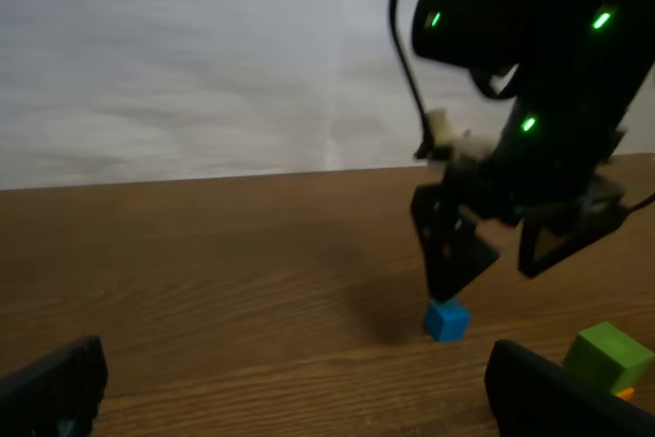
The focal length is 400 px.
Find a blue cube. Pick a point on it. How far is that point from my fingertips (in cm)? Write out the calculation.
Where the fingertips would meet: at (292, 364), depth ≈ 9.6 cm
Blue cube: at (445, 315), depth ≈ 34.5 cm
Forward = object depth − fingertip depth = 34.5 − 9.6 = 24.9 cm
Right of the fingertips ≈ 13.4 cm
Down from the fingertips ≈ 4.9 cm
Distance = √(forward² + right² + down²) = √(24.9² + 13.4² + 4.9²) = 28.7 cm
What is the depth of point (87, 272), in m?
0.41
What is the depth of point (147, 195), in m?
0.57
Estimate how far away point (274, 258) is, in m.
0.45
